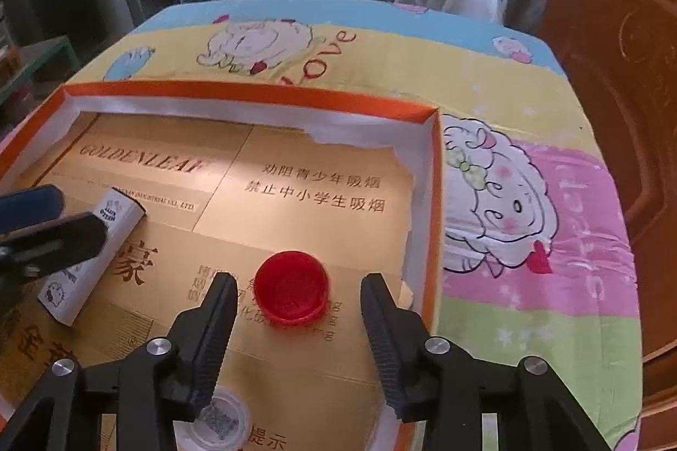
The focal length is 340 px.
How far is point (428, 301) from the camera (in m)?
0.11
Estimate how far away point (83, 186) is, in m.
0.19
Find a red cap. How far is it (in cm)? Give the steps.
Position in the image: (290, 284)
Endpoints: (291, 250), (291, 325)
Span in pixels = 325 − 250 = 75 px
True span ≈ 3.0 cm
Distance from the camera = focal length × true span / span in pixels = 340 × 3.0 / 75 = 13.6 cm
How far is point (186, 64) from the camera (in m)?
0.28
